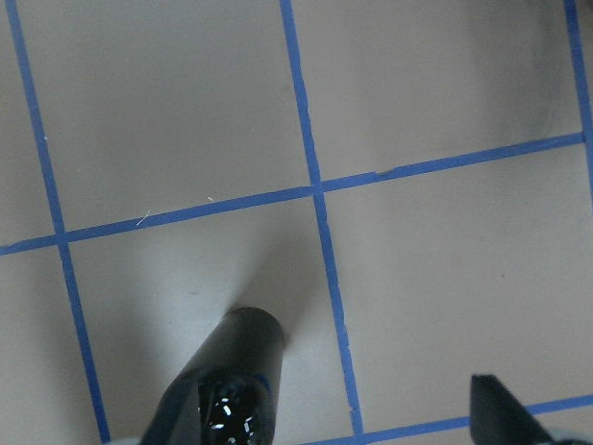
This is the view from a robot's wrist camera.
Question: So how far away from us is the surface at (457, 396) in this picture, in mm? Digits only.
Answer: 414

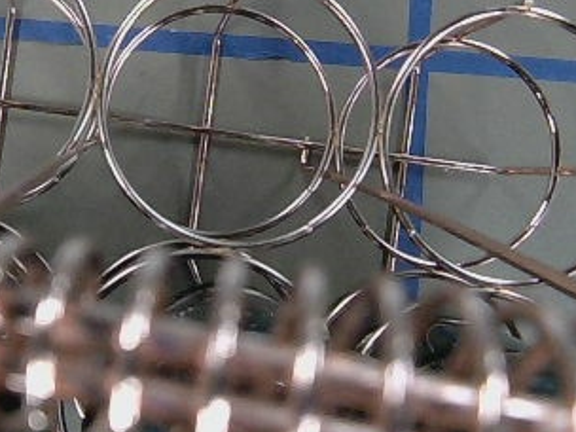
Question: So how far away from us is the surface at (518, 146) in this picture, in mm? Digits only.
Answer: 396

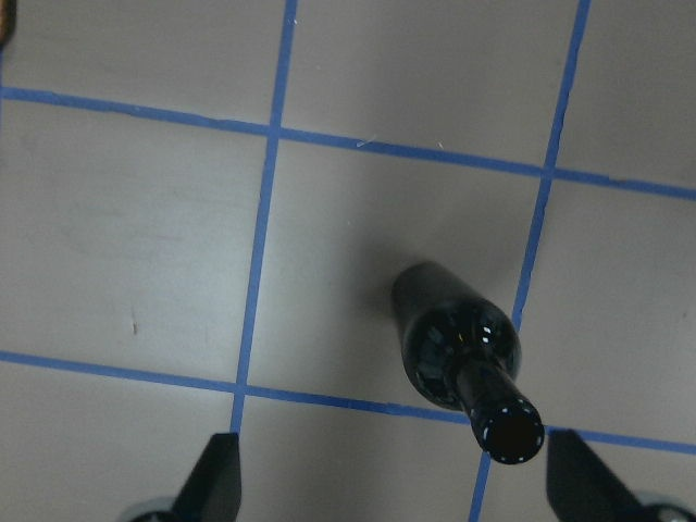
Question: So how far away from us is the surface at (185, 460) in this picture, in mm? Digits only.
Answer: 483

